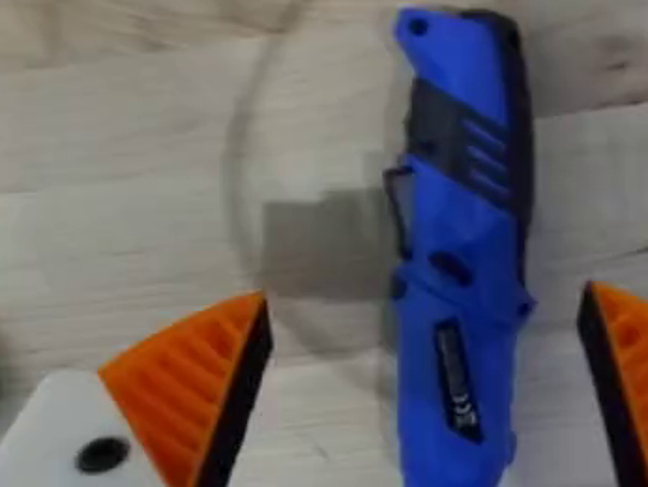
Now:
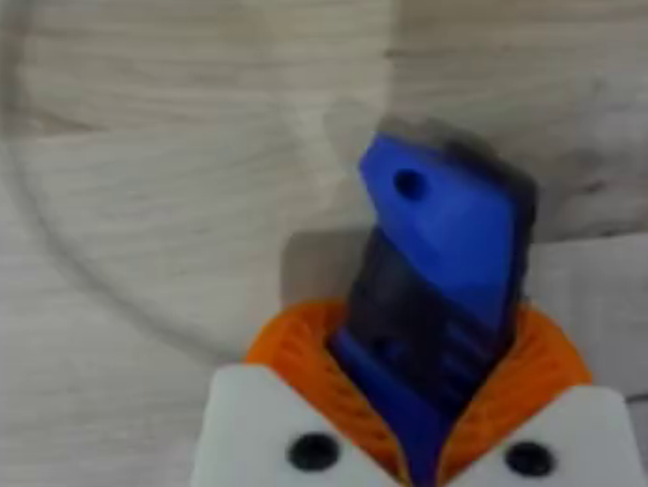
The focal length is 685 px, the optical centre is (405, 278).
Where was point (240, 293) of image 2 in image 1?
[367, 154]
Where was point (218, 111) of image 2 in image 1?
[359, 16]
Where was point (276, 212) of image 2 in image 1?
[395, 90]
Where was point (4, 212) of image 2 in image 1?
[212, 94]
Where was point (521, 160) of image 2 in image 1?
[567, 45]
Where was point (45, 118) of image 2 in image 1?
[246, 25]
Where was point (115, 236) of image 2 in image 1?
[284, 111]
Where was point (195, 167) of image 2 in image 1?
[341, 58]
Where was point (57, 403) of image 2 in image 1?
[231, 247]
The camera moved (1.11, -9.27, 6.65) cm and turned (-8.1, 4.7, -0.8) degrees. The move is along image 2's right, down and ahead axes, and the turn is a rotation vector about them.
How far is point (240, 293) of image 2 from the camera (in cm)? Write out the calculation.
Match in image 1: (367, 154)
Lens distortion: small
With the camera's turn undone = (367, 154) rotated by (8.1, -4.7, 0.8) degrees = (310, 48)
Disparity in y = 48 - 293 = -245 px
Pixels from centre = 48 - 278 = -230 px
Depth = (focal length · move down - pixels from centre · move ahead) / disparity = (685 · (-9.27) - (-230) · 6.65) / (-245) = (-6349.95 - (-1529.5)) / (-245) = -4820.45 / (-245) = 19.7 cm
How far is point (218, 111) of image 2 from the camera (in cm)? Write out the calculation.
Match in image 1: (359, 16)
Lens distortion: small
With the camera's turn undone = (359, 16) rotated by (8.1, -4.7, 0.8) degrees = (302, -106)
Disparity in y = -106 - 111 = -217 px
Pixels from centre = -106 - 278 = -384 px
Depth = (focal length · move down - pixels from centre · move ahead) / disparity = (685 · (-9.27) - (-384) · 6.65) / (-217) = (-6349.95 - (-2553.6)) / (-217) = -3796.35 / (-217) = 17.5 cm
